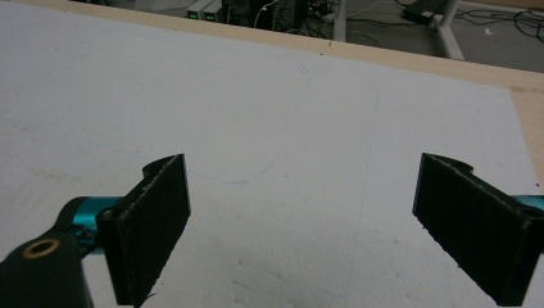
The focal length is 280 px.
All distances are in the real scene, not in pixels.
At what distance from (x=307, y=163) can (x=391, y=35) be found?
167.2 centimetres

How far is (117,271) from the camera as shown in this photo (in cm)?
6.1

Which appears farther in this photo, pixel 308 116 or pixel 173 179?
pixel 308 116

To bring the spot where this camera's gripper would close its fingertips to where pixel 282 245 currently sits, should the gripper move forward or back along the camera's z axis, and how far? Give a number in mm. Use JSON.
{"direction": "forward", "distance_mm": 62}

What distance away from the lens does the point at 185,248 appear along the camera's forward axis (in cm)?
17.3

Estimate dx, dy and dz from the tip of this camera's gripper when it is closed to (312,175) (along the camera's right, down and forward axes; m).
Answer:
(0.022, 0.010, 0.097)

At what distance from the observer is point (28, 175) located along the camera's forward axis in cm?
21.2

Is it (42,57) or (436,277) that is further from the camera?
(42,57)

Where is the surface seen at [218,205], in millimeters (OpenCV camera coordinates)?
(-37, 36, 193)

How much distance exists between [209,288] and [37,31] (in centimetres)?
41.1

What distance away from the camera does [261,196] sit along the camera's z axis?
19.7cm

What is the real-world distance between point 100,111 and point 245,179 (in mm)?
160

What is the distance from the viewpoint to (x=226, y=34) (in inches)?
13.89

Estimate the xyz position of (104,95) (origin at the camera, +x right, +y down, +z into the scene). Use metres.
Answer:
(-0.165, -0.057, 0.274)

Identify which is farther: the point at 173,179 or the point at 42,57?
the point at 42,57

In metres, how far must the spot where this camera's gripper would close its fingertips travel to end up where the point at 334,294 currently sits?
0.088

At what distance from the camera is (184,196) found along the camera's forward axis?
0.300 feet

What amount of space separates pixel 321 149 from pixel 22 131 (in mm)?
260

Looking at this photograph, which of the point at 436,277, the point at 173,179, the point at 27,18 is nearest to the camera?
the point at 173,179

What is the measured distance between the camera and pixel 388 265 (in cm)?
16.5

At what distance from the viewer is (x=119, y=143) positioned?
0.762 ft

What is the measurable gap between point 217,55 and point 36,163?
7.83 inches

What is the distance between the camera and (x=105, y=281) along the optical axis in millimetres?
161

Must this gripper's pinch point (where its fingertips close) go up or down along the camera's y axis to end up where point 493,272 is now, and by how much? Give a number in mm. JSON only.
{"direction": "down", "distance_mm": 22}

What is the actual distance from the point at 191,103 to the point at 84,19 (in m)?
0.257

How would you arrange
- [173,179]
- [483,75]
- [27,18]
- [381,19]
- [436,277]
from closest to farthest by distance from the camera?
1. [173,179]
2. [436,277]
3. [483,75]
4. [27,18]
5. [381,19]

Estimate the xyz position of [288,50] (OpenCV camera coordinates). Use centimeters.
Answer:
(1.9, -12.1, 32.8)
